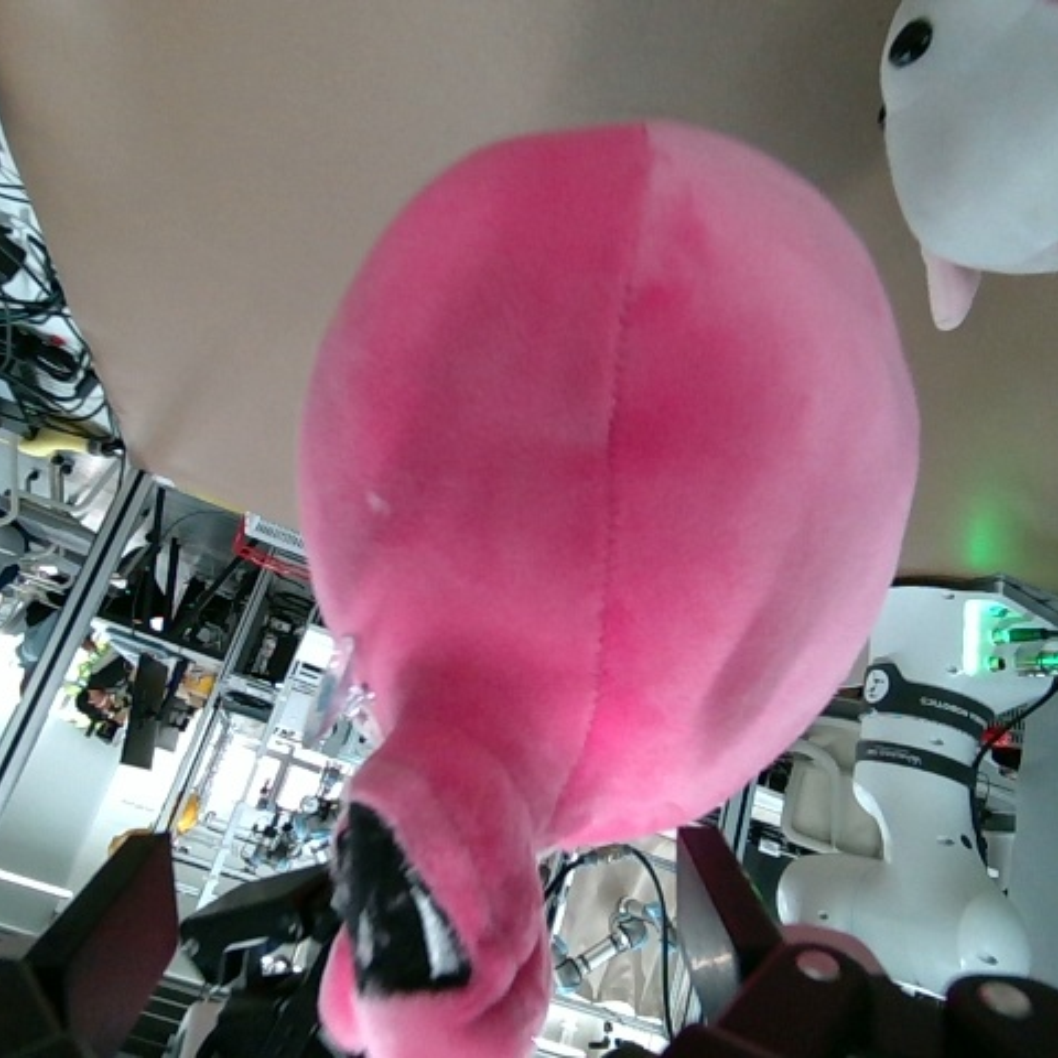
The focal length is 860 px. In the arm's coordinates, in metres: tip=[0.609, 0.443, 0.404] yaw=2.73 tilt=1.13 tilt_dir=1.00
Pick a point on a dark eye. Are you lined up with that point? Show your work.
Dark eye: pixel (402, 904)
Going straight down, the gripper lands: above the image
Gap right in the image: about -0.004 m
Gap up in the image: about -0.054 m
Image right, in the arm's axes = (cos(yaw), sin(yaw)) = (cos(2.73), sin(2.73)) = (-0.916, 0.400)
Image up, in the arm's axes = (-sin(yaw), cos(yaw)) = (-0.400, -0.916)
Move = gap right * image right + gap up * image up = -0.004 * (-0.916, 0.400) + (-0.054) * (-0.400, -0.916) = (0.025, 0.048) m
Target = tip + move = (0.609, 0.443) + (0.025, 0.048) = (0.634, 0.491) m
Length of the move = sqrt(0.025^2 + 0.048^2) = 0.054 m
Lined up (within 0.02 m)? 0.054 >= 0.02, so no
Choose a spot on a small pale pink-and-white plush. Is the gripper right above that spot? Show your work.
Small pale pink-and-white plush: pixel (1039, 133)
Going straight down, the gripper lands: above the image
Gap right in the image: about 0.109 m
Gap up in the image: about -0.027 m
Image right, in the arm's axes = (cos(yaw), sin(yaw)) = (cos(2.73), sin(2.73)) = (-0.916, 0.400)
Image up, in the arm's axes = (-sin(yaw), cos(yaw)) = (-0.400, -0.916)
Move = gap right * image right + gap up * image up = 0.109 * (-0.916, 0.400) + (-0.027) * (-0.400, -0.916) = (-0.089, 0.068) m
Target = tip + move = (0.609, 0.443) + (-0.089, 0.068) = (0.520, 0.511) m
Length of the move = sqrt((-0.089)^2 + 0.068^2) = 0.112 m
Lined up (within 0.02 m)? 0.112 >= 0.02, so no
